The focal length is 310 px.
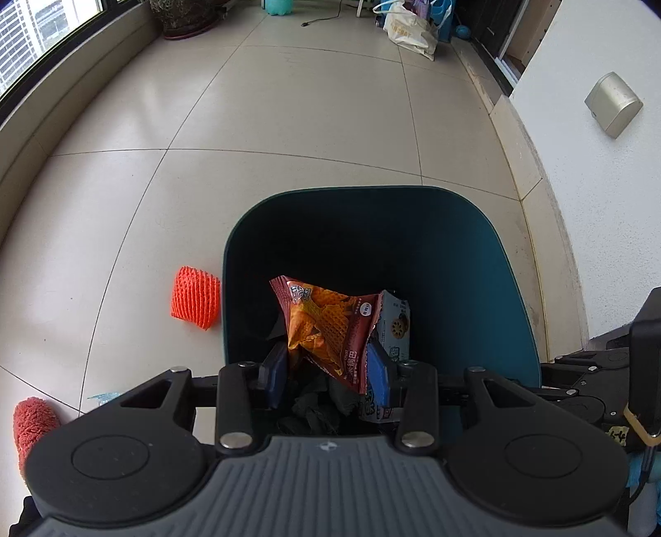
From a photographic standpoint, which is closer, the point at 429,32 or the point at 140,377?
the point at 140,377

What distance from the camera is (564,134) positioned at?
1.648ft

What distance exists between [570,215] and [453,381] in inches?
24.36

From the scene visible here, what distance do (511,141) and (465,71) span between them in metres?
0.465

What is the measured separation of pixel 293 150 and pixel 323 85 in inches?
11.43

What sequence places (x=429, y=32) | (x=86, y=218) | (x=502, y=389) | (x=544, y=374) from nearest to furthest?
(x=502, y=389), (x=544, y=374), (x=86, y=218), (x=429, y=32)

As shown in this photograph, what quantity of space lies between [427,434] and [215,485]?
46mm

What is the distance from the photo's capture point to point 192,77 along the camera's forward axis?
742mm

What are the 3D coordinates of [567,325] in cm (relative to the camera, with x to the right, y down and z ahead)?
(44.1, 10.2, 47.4)

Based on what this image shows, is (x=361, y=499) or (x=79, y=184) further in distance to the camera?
(x=79, y=184)

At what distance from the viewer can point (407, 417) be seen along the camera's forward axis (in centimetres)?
6.8

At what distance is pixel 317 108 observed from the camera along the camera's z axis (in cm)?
71.5

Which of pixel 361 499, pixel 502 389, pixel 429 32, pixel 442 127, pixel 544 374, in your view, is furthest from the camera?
pixel 429 32

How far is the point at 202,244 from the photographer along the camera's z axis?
1.745 feet

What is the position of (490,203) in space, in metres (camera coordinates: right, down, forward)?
(0.354, -0.162, 0.654)

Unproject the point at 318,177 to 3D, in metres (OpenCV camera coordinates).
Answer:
(-0.043, -0.196, 0.620)

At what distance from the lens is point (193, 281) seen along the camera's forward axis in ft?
1.441

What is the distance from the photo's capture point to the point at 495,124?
2.548ft

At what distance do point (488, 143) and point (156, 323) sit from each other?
90.9 cm

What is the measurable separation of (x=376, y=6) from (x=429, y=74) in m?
0.407

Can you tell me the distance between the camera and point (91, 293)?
0.462 meters

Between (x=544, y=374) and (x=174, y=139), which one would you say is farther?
(x=174, y=139)

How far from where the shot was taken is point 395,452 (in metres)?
0.056
